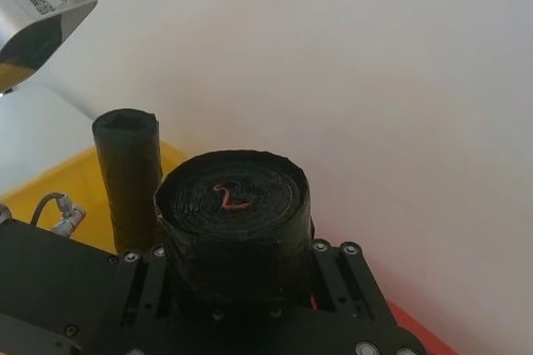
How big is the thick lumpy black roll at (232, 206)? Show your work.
Actual span: about 5.2 cm
Edge pixels: (229, 150), (239, 305)
Apparent span = sqrt((239 - 229)^2 + (305 - 150)^2) = 155 px
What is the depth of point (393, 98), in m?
0.258
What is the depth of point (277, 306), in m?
0.117
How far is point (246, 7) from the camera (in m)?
0.318
